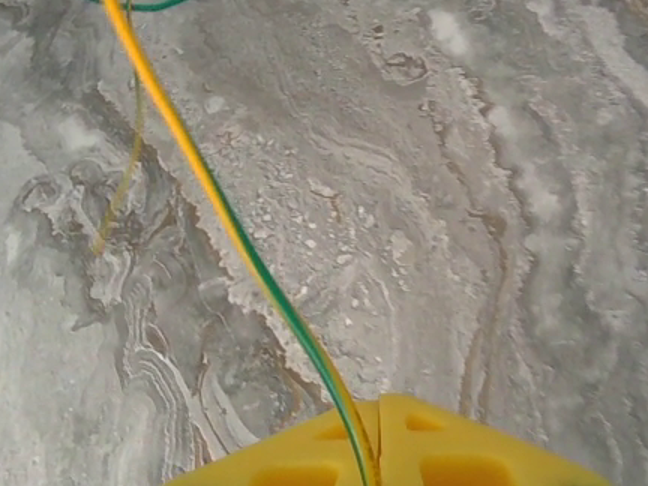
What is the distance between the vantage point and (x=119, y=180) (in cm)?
27.9

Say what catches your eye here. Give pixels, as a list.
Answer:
- thin yellow-and-green striped cable (194, 158)

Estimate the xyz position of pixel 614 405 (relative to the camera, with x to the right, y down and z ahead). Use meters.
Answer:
(0.081, 0.045, 0.159)

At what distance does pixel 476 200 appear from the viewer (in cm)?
20.4

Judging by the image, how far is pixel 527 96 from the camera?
0.215 meters

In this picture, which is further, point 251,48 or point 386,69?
point 251,48

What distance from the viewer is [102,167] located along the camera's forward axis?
0.289 meters

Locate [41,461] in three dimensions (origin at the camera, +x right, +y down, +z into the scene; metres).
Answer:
(-0.101, 0.078, 0.224)

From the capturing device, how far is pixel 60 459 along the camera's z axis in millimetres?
221

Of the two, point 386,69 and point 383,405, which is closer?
point 383,405

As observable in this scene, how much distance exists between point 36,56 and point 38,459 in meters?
0.246

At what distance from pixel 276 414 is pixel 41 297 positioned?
0.425ft

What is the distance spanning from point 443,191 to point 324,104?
7.3 centimetres

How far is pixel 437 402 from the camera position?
178 millimetres

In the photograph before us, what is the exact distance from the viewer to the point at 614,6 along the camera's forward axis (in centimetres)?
21.9

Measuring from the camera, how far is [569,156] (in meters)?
0.197

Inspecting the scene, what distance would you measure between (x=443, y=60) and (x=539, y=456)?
198mm

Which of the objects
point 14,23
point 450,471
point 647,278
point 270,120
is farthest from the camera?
point 14,23
